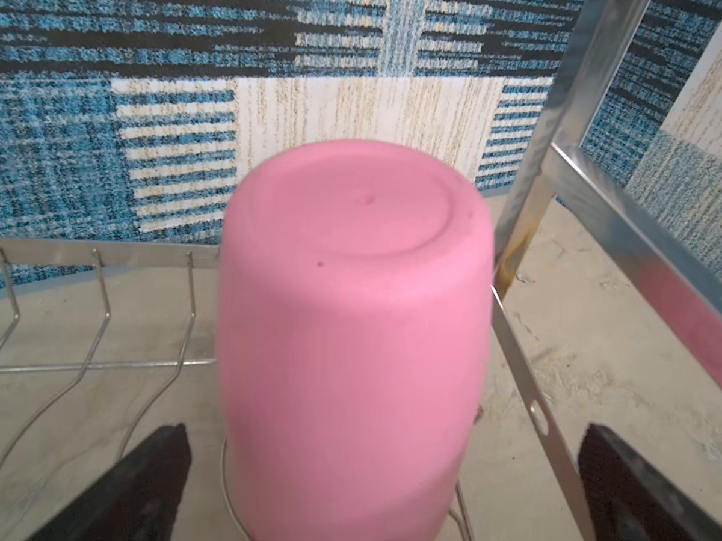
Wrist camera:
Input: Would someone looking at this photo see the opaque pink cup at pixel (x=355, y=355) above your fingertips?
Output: yes
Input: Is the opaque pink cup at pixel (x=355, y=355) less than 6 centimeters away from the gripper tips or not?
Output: yes
